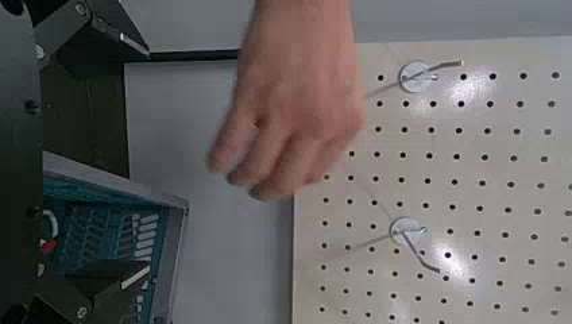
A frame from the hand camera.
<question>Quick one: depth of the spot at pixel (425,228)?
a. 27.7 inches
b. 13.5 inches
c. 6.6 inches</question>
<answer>b</answer>
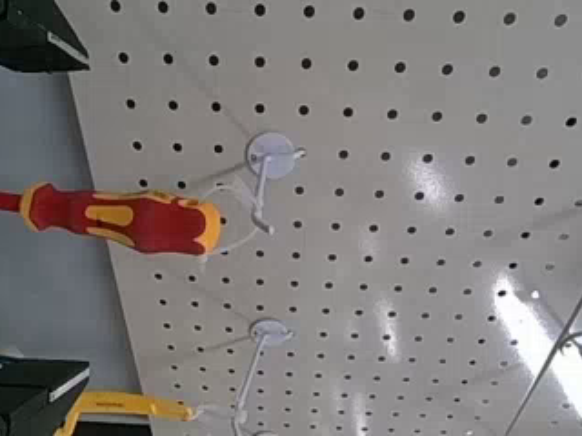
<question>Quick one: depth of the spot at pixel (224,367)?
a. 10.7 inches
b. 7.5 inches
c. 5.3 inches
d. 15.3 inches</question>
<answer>d</answer>
